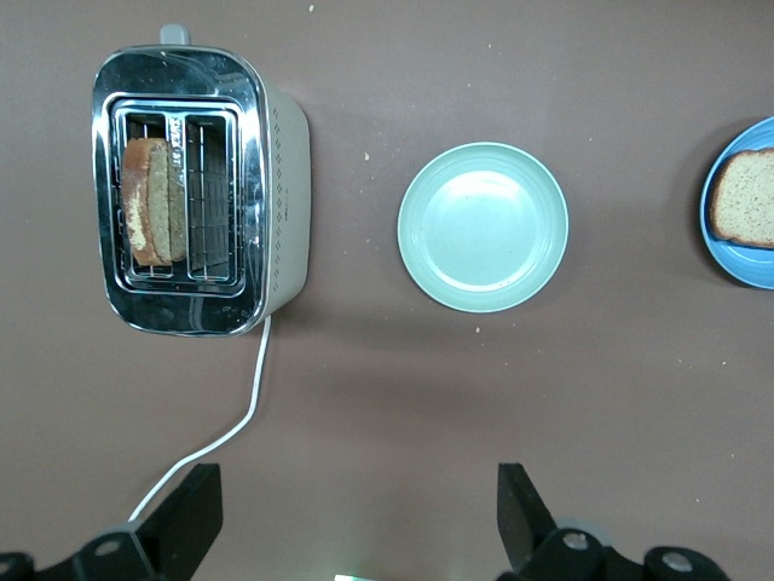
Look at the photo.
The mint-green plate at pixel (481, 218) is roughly 19.8 centimeters across.
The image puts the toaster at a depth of 38.8 centimeters.
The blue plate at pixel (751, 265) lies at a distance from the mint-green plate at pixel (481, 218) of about 32.4 centimeters.
